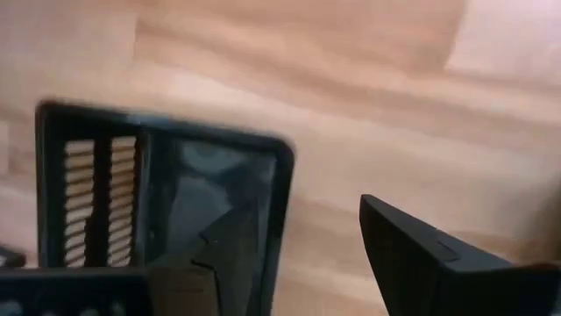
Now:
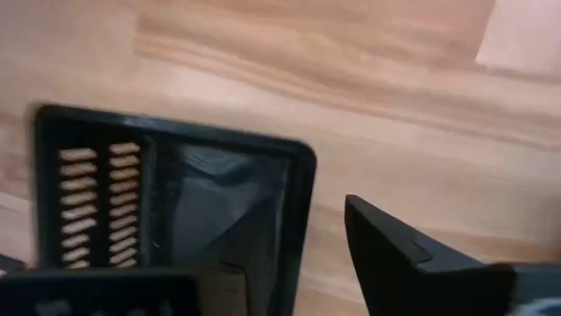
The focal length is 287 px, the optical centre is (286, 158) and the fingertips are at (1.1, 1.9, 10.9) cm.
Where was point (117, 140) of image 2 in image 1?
[116, 135]
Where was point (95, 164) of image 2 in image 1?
[94, 157]
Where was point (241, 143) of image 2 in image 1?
[230, 140]
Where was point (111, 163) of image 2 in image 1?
[110, 157]
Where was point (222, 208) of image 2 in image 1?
[211, 201]
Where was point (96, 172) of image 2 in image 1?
[94, 165]
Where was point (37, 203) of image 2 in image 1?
[36, 193]
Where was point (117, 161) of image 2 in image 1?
[115, 155]
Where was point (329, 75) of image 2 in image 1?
[312, 78]
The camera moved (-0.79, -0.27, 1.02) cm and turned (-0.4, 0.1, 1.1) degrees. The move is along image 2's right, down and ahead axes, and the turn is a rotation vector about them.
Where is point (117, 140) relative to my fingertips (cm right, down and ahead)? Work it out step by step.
Match in image 1: (116, 135)
Lens distortion: small
Corrected for the turn = (116, 135) rotated by (0.4, -0.1, -1.1) degrees = (115, 136)
Shift in y = 136 - 140 = -4 px, too small to triangulate
Depth ~ 13.9 cm
Right of the camera = (x - centre x) * depth / focal length = (117 - 286) * 13.9 / 287 = -8.2 cm
Down from the camera = (y - centre y) * depth / focal length = (140 - 158) * 13.9 / 287 = -0.9 cm
From the fingertips = (right, down, depth) - fingertips = (-8.2, -0.9, 13.9) - (1.1, 1.9, 10.9) = (-9.3, -2.8, 3.0) cm
Between the fingers? no
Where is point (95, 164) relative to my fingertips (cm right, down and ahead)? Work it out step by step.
Match in image 1: (94, 157)
Lens distortion: small
Corrected for the turn = (94, 157) rotated by (0.4, -0.1, -1.1) degrees = (93, 159)
Shift in y = 159 - 164 = -5 px, too small to triangulate
Depth ~ 13.0 cm
Right of the camera = (x - centre x) * depth / focal length = (95 - 286) * 13.0 / 287 = -8.7 cm
Down from the camera = (y - centre y) * depth / focal length = (164 - 158) * 13.0 / 287 = 0.3 cm
From the fingertips = (right, down, depth) - fingertips = (-8.7, 0.3, 13.0) - (1.1, 1.9, 10.9) = (-9.8, -1.6, 2.1) cm
Between the fingers? no
